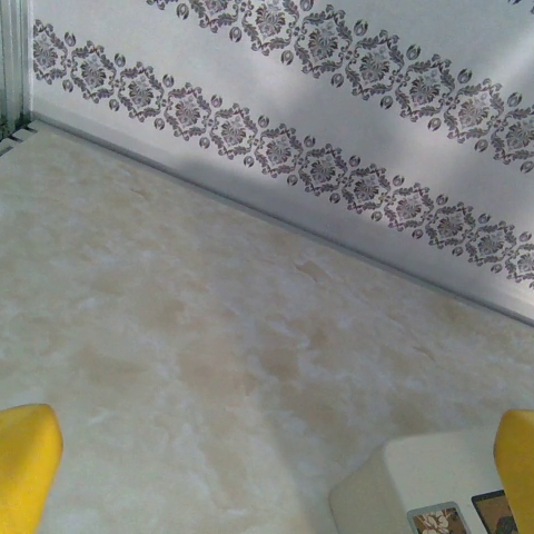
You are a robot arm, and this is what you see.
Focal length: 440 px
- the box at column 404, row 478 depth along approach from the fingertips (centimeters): 11
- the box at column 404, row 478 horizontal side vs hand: right
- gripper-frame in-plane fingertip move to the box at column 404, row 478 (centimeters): right: 8, then down: 16
